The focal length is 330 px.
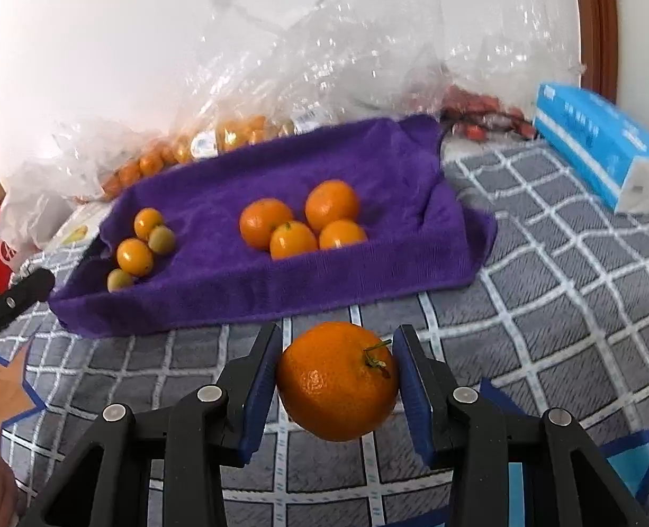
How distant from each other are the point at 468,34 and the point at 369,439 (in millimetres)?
524

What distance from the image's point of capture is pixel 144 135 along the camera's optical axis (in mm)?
444

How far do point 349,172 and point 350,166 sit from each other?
12mm

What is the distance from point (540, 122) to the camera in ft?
0.87

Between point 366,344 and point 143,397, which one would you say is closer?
point 366,344

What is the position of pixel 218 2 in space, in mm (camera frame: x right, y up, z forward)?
(-168, 393, 358)

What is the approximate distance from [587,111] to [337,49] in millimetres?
272

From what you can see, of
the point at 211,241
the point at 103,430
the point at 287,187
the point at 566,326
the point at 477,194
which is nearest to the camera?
the point at 103,430

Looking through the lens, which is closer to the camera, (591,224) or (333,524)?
(333,524)

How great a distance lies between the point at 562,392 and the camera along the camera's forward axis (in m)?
0.12

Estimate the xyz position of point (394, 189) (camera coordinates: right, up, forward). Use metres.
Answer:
(0.059, 0.063, 0.267)

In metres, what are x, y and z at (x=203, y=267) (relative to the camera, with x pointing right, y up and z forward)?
(-0.098, -0.004, 0.251)

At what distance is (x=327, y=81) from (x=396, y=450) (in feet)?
1.18

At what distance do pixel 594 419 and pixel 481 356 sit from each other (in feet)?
0.23

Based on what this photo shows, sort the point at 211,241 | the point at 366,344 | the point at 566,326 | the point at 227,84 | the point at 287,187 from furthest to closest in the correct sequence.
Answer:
the point at 227,84, the point at 287,187, the point at 211,241, the point at 566,326, the point at 366,344

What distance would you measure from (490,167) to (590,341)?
0.19 meters

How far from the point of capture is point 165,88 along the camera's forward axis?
1.485 ft

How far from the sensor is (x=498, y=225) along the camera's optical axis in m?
0.20

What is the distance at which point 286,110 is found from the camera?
372mm

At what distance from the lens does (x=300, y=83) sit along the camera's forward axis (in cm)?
36.1

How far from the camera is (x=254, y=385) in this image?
83 millimetres

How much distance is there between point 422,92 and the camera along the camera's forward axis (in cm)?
32.0

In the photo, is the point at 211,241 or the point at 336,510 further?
the point at 211,241
